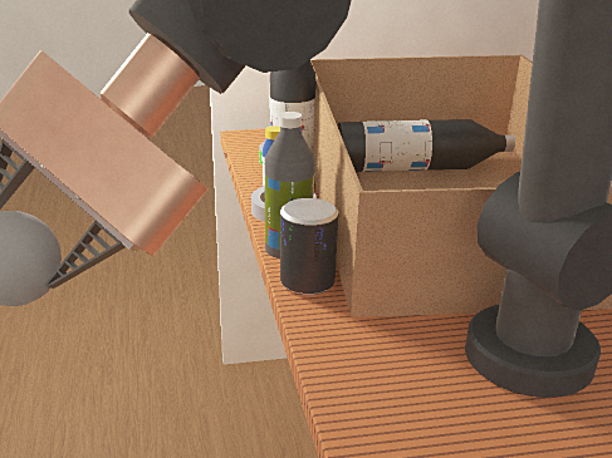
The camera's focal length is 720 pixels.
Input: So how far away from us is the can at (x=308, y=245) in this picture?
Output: 909 mm
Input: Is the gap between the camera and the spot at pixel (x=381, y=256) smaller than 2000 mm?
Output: yep
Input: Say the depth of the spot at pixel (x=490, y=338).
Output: 812 mm
